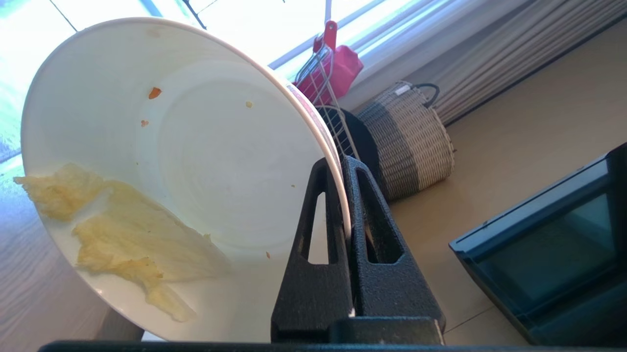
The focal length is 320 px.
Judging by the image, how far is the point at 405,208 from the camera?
1183 mm

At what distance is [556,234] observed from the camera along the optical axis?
0.732m

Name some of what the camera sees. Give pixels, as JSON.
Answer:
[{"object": "pale yellow leafy scrap", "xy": [124, 240]}]

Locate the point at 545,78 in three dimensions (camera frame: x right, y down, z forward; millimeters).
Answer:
(1012, -435, 1378)

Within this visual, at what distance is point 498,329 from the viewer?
70.8 cm

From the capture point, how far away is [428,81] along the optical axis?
1372mm

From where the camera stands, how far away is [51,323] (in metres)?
0.708

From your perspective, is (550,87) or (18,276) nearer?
(18,276)

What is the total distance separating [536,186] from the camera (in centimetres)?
95.8

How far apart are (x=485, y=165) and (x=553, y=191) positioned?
33.9 cm

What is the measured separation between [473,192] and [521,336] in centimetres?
51.4

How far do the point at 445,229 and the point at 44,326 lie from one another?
106.6 centimetres

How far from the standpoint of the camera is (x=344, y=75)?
3.277 ft

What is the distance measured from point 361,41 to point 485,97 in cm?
62.6

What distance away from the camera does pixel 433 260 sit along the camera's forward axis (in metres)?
0.942

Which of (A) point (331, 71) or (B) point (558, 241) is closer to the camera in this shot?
(B) point (558, 241)

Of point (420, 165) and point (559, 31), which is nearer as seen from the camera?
point (420, 165)

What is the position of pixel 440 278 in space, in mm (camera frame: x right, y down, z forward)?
(350, 282, 881)
